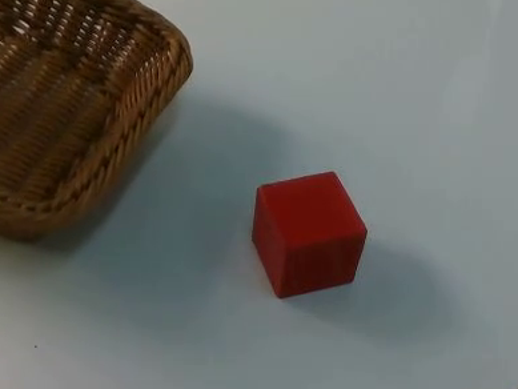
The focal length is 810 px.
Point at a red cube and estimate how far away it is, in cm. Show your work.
Location: (309, 232)
Edges: (297, 179), (322, 288)
Size in pixels = sqrt((322 - 297)^2 + (288 - 179)^2) = 112 px
True size ≈ 6.7 cm
Distance from the camera = focal length * true size / size in pixels = 810 * 6.7 / 112 = 48.5 cm
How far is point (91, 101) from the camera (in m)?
0.567
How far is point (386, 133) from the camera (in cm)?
58.3
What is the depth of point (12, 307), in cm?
47.5
